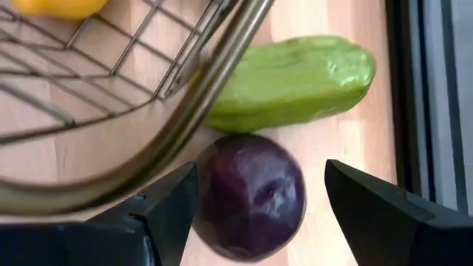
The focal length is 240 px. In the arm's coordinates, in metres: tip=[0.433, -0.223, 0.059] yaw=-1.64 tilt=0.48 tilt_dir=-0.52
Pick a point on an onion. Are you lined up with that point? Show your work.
Onion: pixel (251, 193)
Going straight down, the gripper lands at: (255, 172)
Offset right in the image ≈ -0.001 m
Offset up in the image ≈ -0.009 m
Image right, in the arm's axes = (cos(yaw), sin(yaw)) = (cos(-1.64), sin(-1.64)) = (-0.069, -0.998)
Image up, in the arm's axes = (-sin(yaw), cos(yaw)) = (0.998, -0.069)
Move = offset right × image right + offset up × image up = -0.001 × (-0.069, -0.998) + (-0.009) × (0.998, -0.069) = (-0.009, 0.002) m
Goal = tip + move = (0.433, -0.223) + (-0.009, 0.002) = (0.424, -0.221) m
Length of the move = √((-0.009)² + 0.002²) = 0.009 m
Lined up (within 0.02 m)? 0.009 < 0.02, so yes
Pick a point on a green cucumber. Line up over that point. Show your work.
Green cucumber: pixel (295, 80)
Going straight down, the gripper lands at: (255, 172)
Offset right in the image ≈ 0.024 m
Offset up in the image ≈ 0.048 m
Image right, in the arm's axes = (cos(yaw), sin(yaw)) = (cos(-1.64), sin(-1.64)) = (-0.069, -0.998)
Image up, in the arm's axes = (-sin(yaw), cos(yaw)) = (0.998, -0.069)
Move = offset right × image right + offset up × image up = 0.024 × (-0.069, -0.998) + 0.048 × (0.998, -0.069) = (0.046, -0.027) m
Goal = tip + move = (0.433, -0.223) + (0.046, -0.027) = (0.479, -0.250) m
Length of the move = √(0.046² + (-0.027)²) = 0.053 m
Lined up before moving (within 0.02 m)? 0.053 ≥ 0.02, so no
